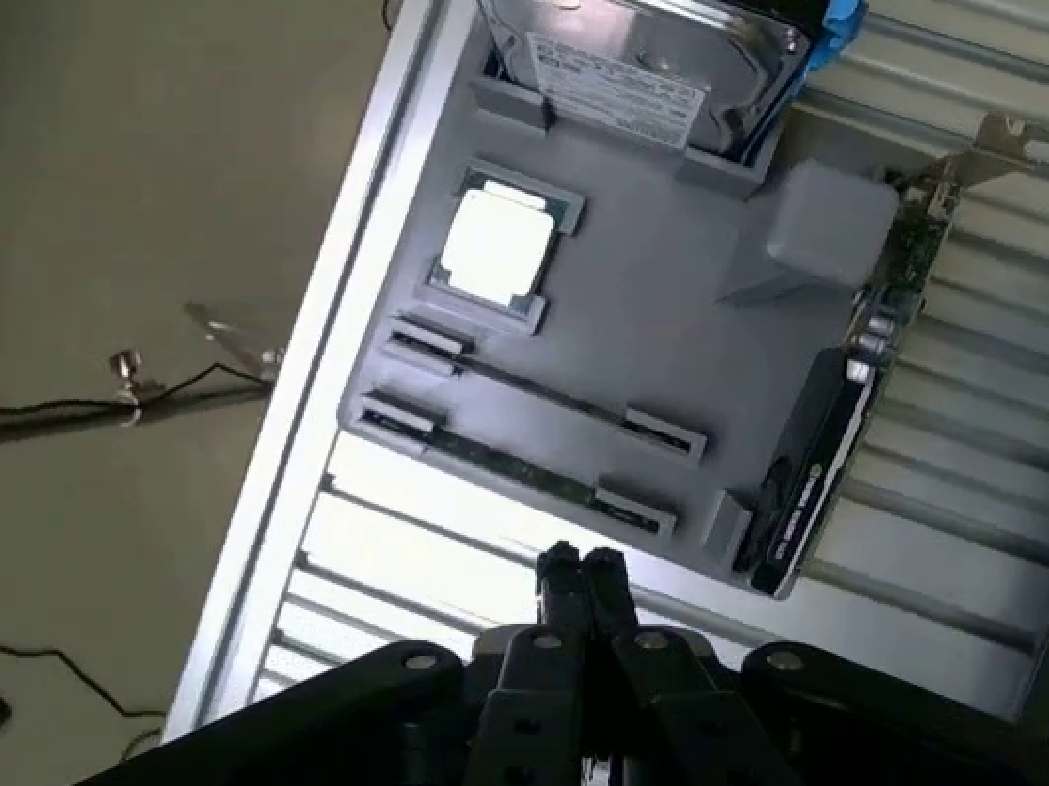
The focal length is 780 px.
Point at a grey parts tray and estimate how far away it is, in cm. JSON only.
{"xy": [615, 386], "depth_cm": 34.7}
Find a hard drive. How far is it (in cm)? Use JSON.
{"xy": [660, 30], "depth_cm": 21.7}
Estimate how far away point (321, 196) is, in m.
1.193
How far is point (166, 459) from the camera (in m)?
1.238
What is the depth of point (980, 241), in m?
0.336
